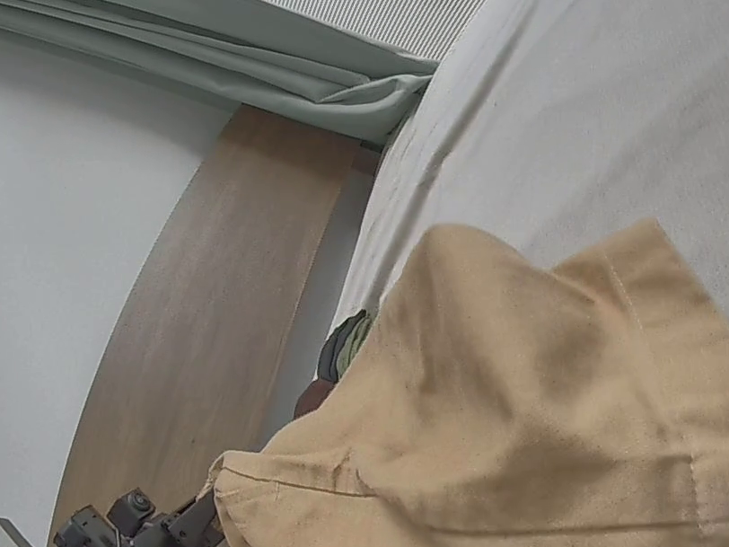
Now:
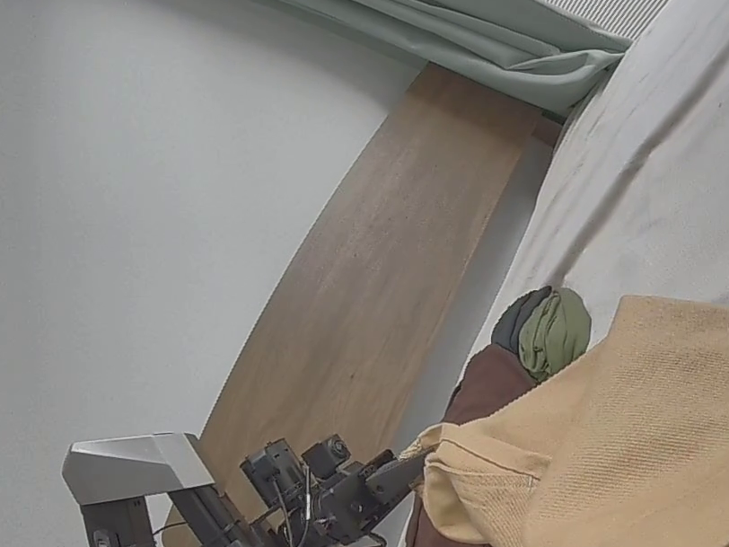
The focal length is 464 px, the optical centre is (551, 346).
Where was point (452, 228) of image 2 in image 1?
[278, 271]
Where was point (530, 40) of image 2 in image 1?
[340, 72]
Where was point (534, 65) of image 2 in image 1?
[345, 95]
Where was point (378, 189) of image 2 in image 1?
[197, 241]
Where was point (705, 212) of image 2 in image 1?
[480, 205]
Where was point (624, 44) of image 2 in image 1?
[432, 66]
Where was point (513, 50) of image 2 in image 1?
[324, 83]
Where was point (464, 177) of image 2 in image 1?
[285, 217]
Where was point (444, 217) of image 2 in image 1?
[269, 261]
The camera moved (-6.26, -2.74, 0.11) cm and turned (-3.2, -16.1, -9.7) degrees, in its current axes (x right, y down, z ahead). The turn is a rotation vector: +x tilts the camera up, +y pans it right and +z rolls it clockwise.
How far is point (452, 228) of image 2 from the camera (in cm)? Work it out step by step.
In image 1: (278, 271)
Lens distortion: too large to triangulate
Depth by eye ≈ 116.9 cm
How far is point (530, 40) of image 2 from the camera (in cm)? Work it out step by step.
In image 1: (340, 72)
Lens distortion: too large to triangulate
Depth by eye ≈ 111.6 cm
